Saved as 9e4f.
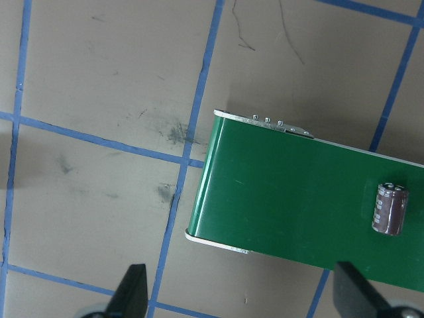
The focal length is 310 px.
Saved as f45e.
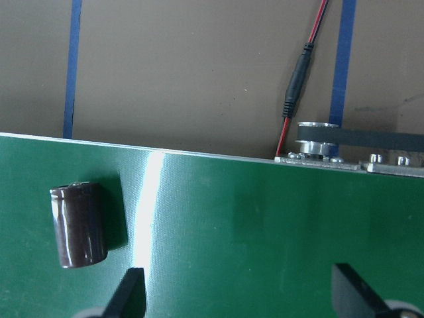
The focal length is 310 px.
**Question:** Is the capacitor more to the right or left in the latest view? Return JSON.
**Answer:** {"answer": "left"}

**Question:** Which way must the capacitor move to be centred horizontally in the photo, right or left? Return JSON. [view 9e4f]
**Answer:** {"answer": "left"}

